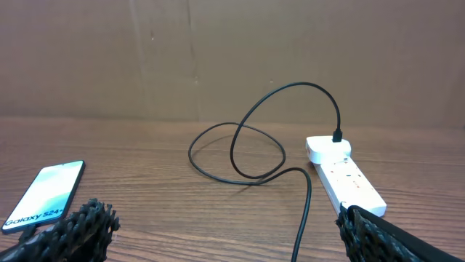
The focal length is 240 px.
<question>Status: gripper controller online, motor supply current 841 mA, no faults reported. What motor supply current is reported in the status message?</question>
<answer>The reported motor supply current is 841 mA.</answer>
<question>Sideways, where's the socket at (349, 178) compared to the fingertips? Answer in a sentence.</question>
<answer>With respect to the gripper tips, the lateral displacement of the socket at (349, 178) is 0.184 meters to the right.</answer>
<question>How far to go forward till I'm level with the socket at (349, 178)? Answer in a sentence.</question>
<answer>Measured along the approach axis, the fingertips are short of the socket at (349, 178) by 0.231 meters.</answer>
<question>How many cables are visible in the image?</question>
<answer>There is one cable visible.</answer>
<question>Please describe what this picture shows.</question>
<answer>The picture shows a looped black cable running to a white, elongated object on a brown wooden surface, with a flat, pale rectangular object with dark edges to the left and dark gripper fingers at the lower edge.</answer>
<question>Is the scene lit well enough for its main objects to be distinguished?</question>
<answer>Yes, the scene is lit well enough for the main objects to be clearly distinguished.</answer>
